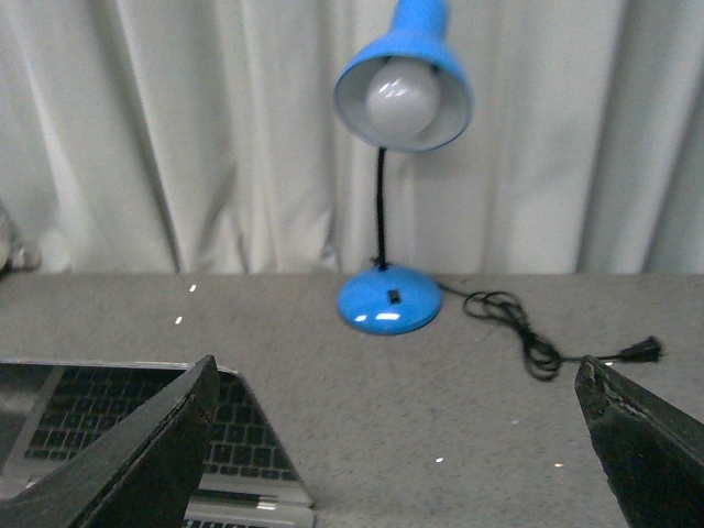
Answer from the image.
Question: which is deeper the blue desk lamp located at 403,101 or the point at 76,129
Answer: The point at 76,129 is further away.

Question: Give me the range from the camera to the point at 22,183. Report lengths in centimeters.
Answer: Roughly 71.7 centimetres from the viewpoint.

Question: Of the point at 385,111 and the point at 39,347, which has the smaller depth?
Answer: It looks like the point at 385,111 is nearer.

